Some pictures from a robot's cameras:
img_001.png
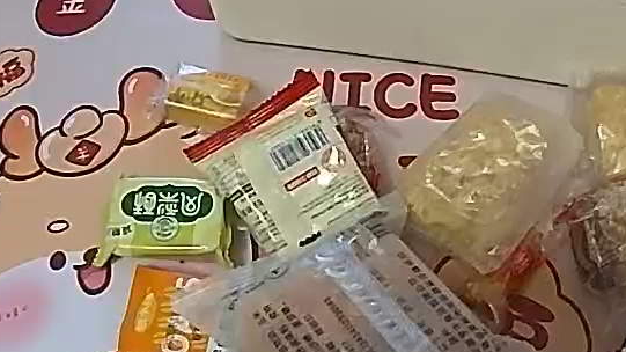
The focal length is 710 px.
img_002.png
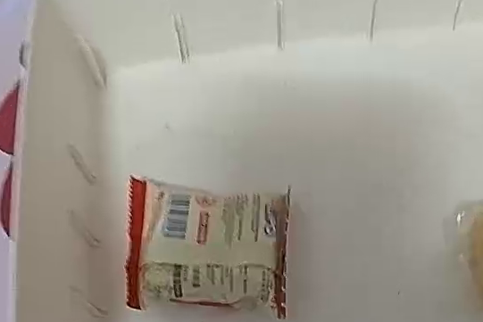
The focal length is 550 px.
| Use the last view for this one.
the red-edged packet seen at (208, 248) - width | 7.5 centimetres. |
